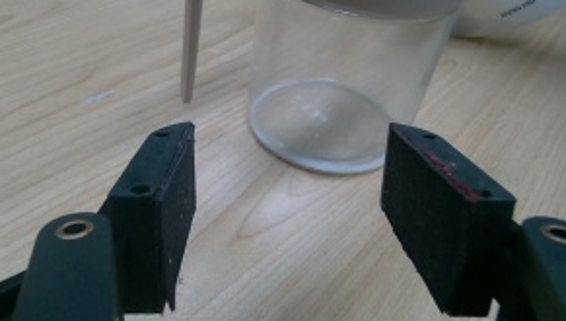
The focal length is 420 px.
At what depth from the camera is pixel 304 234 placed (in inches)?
6.42

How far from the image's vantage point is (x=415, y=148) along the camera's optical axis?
0.09 m

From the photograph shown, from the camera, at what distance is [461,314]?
79 mm

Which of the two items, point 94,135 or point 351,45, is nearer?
point 351,45

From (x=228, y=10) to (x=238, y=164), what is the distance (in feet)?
0.52

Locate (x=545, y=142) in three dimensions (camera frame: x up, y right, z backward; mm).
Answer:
(10, 135, -229)

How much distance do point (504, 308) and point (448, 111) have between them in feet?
0.60

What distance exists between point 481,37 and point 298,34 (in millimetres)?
221

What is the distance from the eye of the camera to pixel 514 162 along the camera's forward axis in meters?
0.21

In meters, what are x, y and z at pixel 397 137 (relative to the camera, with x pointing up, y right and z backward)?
(0.005, 0.025, -0.095)

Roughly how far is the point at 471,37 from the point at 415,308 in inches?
9.27

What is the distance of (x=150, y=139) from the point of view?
0.283 feet

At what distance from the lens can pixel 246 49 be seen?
0.851 feet

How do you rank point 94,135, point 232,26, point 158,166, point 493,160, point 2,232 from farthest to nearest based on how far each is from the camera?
1. point 232,26
2. point 493,160
3. point 94,135
4. point 2,232
5. point 158,166

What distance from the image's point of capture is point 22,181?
0.16m

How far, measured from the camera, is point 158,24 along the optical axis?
26.8cm
